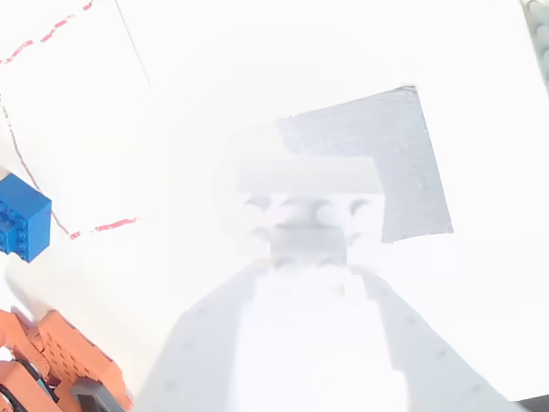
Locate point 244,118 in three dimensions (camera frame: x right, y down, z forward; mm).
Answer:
(-11, -31, 192)

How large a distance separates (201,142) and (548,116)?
12.6 cm

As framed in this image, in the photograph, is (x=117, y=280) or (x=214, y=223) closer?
(x=214, y=223)

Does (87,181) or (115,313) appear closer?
(87,181)

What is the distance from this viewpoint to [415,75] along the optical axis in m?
0.163

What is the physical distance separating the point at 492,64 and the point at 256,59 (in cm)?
7.9

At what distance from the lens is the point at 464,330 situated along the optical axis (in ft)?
0.670

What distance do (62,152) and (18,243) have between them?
0.186ft

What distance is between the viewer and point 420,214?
0.186 metres

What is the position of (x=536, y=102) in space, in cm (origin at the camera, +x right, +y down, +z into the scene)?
(8.3, -3.2, 15.1)

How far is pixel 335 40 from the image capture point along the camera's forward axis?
0.546 ft

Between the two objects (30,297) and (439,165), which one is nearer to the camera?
(439,165)

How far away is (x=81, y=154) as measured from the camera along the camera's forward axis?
0.229 m

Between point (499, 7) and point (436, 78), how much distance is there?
32 mm

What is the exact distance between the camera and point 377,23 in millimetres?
159

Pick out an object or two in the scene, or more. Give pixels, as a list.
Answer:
- white studded lego brick (307, 207)

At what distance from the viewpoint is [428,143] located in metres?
0.172

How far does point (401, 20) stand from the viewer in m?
0.155
